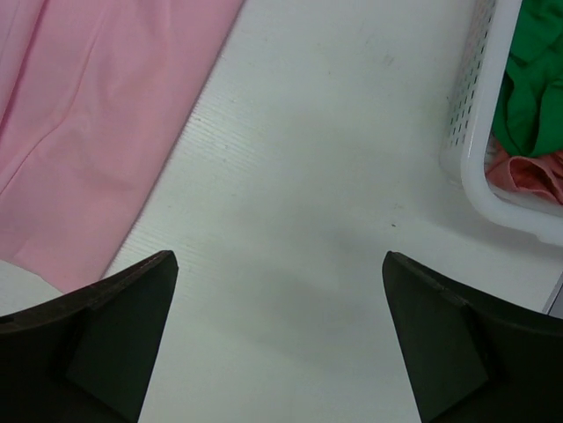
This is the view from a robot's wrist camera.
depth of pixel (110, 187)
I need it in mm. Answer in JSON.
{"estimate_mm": 280}

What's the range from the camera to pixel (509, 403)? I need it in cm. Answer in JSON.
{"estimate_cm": 6.7}

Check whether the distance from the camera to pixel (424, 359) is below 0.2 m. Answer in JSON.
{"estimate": true}

